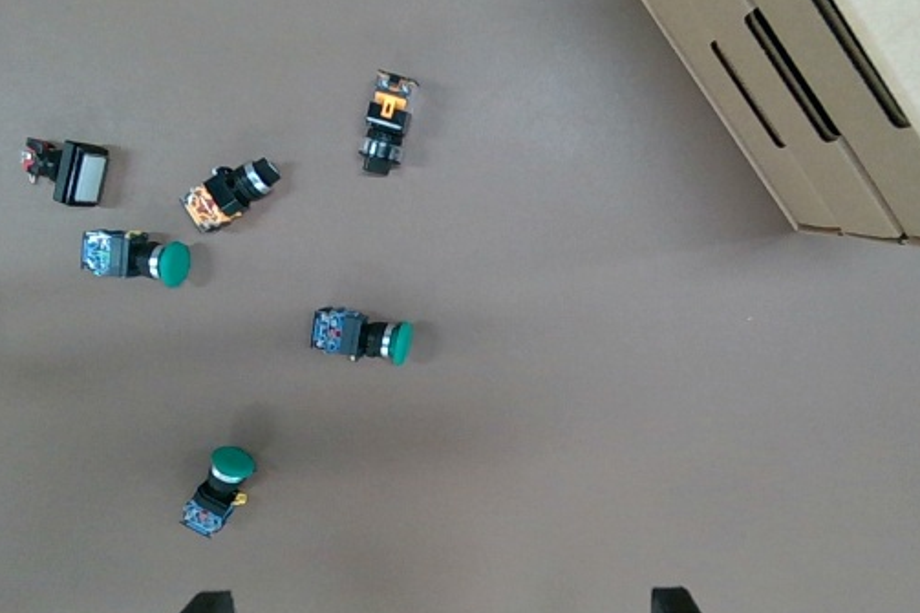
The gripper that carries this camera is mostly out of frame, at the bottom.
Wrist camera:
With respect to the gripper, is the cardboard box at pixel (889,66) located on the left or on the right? Right
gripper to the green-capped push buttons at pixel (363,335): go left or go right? Left
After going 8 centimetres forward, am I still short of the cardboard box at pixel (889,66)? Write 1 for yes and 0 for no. 1
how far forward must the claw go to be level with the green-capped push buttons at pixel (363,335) Approx. 43.1 centimetres
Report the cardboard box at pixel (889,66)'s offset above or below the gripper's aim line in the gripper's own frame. Up: 16.7 centimetres
